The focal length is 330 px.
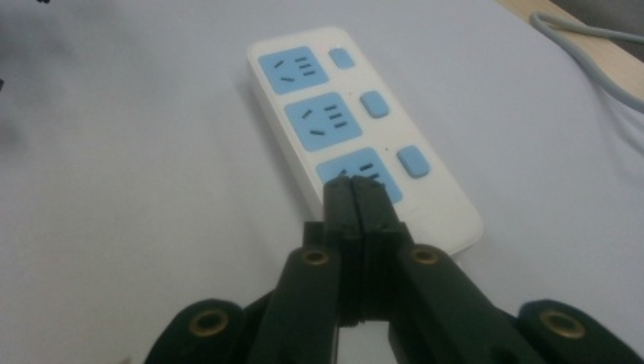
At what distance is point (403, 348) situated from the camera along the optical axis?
0.069m

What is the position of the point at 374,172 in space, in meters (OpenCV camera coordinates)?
(0.027, -0.005, 0.170)

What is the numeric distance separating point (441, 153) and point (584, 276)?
106 mm

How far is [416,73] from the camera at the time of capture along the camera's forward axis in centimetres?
25.4

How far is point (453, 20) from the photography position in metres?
0.293

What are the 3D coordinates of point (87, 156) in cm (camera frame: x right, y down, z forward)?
(-13.7, -1.4, 19.1)

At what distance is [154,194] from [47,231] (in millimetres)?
53

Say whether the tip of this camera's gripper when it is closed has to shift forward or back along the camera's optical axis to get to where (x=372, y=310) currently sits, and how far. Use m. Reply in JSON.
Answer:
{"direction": "back", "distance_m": 0.031}

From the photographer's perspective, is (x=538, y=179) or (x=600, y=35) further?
(x=600, y=35)

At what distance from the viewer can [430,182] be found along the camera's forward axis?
0.560 feet

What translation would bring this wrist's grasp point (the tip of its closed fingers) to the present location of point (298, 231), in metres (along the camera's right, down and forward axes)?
(-0.021, 0.021, 0.070)

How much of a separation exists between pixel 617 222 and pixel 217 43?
0.296 m

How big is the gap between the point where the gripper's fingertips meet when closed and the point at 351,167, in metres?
0.060

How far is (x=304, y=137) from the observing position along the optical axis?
0.176 metres

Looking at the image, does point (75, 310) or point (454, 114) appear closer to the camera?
point (75, 310)

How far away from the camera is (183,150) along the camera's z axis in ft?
0.654

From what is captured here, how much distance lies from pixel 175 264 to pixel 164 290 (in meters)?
0.013

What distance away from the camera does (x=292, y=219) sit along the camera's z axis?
18.5cm

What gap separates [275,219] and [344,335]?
0.228 ft

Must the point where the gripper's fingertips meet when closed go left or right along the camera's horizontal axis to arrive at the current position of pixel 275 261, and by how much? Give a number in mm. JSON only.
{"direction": "left", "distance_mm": 33}

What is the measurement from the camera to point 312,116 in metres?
0.183

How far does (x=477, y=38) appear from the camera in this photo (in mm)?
284

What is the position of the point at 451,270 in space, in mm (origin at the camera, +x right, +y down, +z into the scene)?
(27, 18, 68)

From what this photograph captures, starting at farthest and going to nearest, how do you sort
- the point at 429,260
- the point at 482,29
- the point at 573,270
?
the point at 482,29
the point at 573,270
the point at 429,260

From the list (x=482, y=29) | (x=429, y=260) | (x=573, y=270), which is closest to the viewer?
(x=429, y=260)

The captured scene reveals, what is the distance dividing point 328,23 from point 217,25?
0.290 feet

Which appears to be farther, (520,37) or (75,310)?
(520,37)
